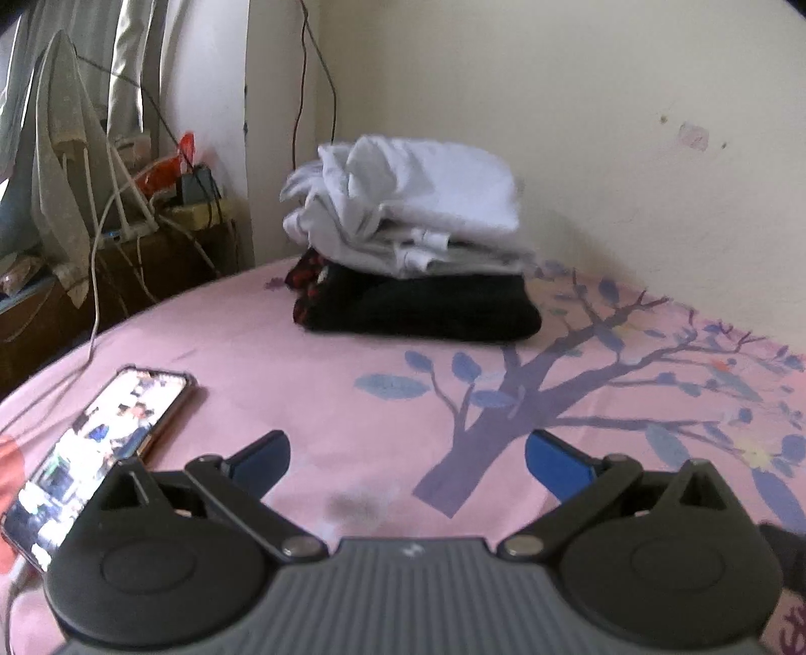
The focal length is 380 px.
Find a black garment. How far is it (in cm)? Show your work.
Position in the image: (457, 308)
Endpoints: (299, 290), (540, 317)
Size in the image = √((540 − 299)² + (317 − 290)²) = 243 px
Physical size ≈ 19.8 cm
Depth = focal length × physical size ÷ size in the image = 380 × 19.8 ÷ 243 = 31.0 cm
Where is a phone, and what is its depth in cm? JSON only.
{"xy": [121, 423], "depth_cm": 18.3}
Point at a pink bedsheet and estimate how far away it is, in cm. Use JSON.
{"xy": [407, 435], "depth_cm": 20.9}
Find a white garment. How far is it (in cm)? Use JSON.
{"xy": [398, 208], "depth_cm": 29.0}
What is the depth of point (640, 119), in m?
0.330
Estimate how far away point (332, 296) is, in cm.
28.8
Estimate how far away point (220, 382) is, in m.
0.239
